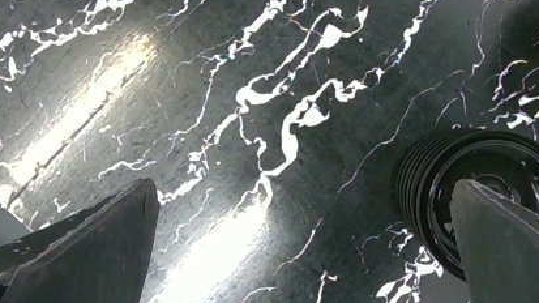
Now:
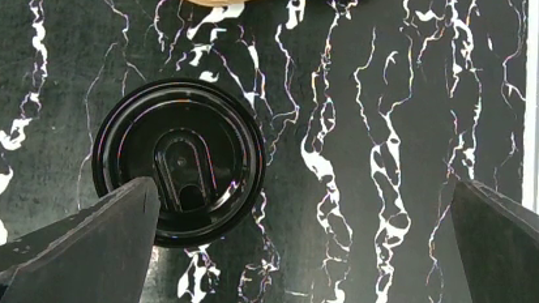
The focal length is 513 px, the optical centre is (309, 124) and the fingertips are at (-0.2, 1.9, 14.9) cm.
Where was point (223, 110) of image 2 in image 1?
out of view
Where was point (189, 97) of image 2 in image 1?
[525, 159]
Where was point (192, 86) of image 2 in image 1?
[533, 152]
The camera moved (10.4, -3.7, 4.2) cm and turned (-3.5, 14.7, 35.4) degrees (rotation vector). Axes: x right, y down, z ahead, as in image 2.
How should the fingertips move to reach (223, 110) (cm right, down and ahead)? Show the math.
Same point in image 1: out of view, so can't triangulate
Estimated depth ≈ 27.6 cm
Right of the camera = (x - centre x) × depth / focal length = (223 - 309) × 27.6 / 513 = -4.6 cm
Down from the camera = (y - centre y) × depth / focal length = (110 - 124) × 27.6 / 513 = -0.8 cm
From the fingertips = (right, down, depth) - fingertips = (-4.6, -0.8, 27.6) - (-0.2, 1.9, 14.9) = (-4.4, -2.7, 12.7) cm
Between the fingers? no
